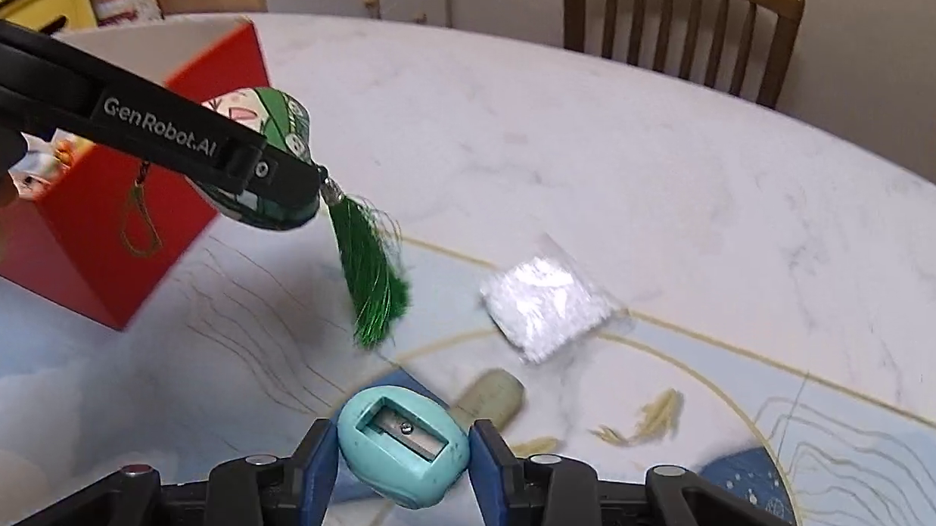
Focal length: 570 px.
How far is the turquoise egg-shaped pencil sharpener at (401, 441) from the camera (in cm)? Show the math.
Actual size ≈ 2.6 cm
Edges: (371, 486), (430, 399)
Size in the image = √((430 − 371)² + (486 − 399)²) = 105 px
Depth = focal length × actual size / size in the image = 570 × 2.6 / 105 = 14.1 cm
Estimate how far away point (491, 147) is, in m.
0.401
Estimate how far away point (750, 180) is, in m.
0.357
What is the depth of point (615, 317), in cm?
29.0
